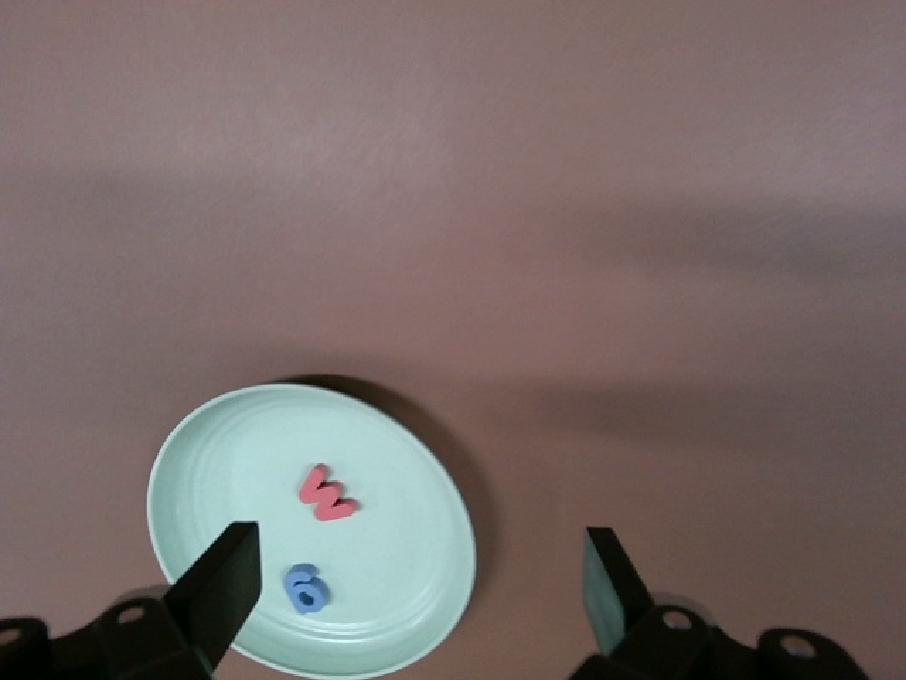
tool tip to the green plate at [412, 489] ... 162 mm
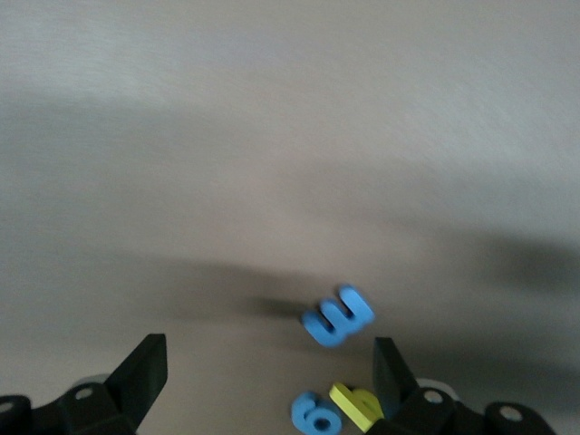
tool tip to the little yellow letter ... 79 mm
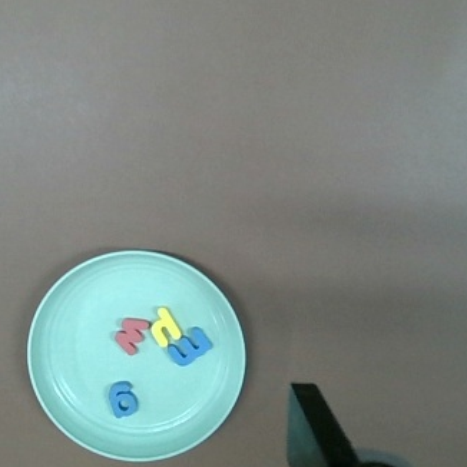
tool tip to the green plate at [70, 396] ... 396 mm
